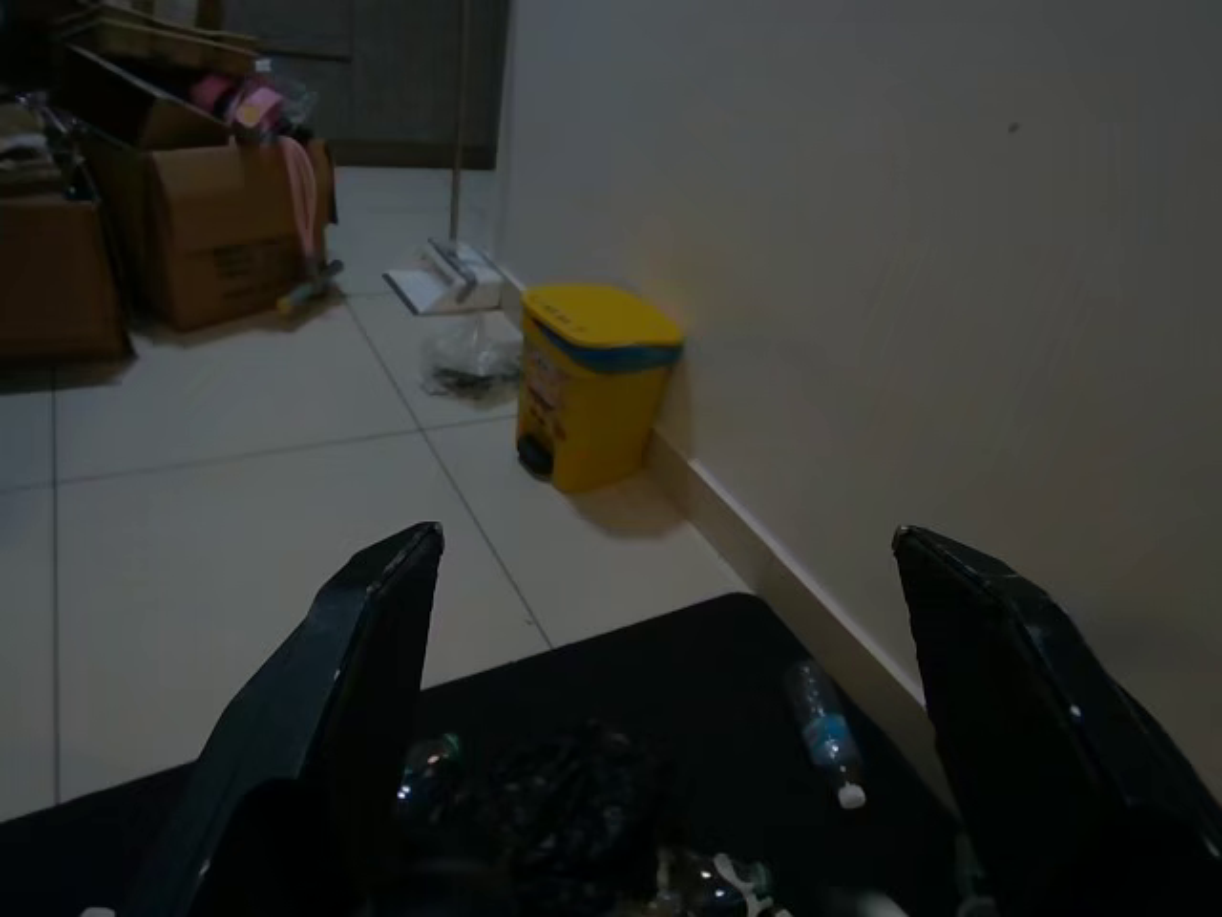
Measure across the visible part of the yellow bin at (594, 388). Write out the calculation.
Physical span ≈ 21.4 cm
Edges: (519, 386), (666, 391)
Span in the image = √((666 − 519)² + (391 − 386)²) = 147 px
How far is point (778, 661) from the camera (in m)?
0.91
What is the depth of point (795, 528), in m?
0.96
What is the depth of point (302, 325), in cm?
133.4
